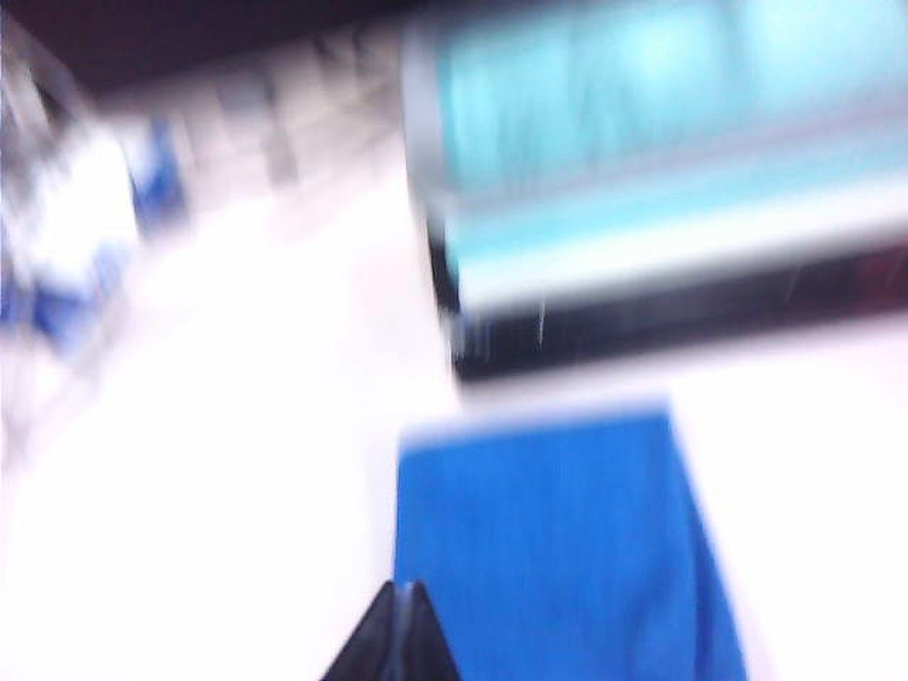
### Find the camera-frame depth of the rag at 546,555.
13.5 inches

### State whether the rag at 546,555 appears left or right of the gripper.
right

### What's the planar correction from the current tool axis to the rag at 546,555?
right 2.0 inches / down 7.7 inches

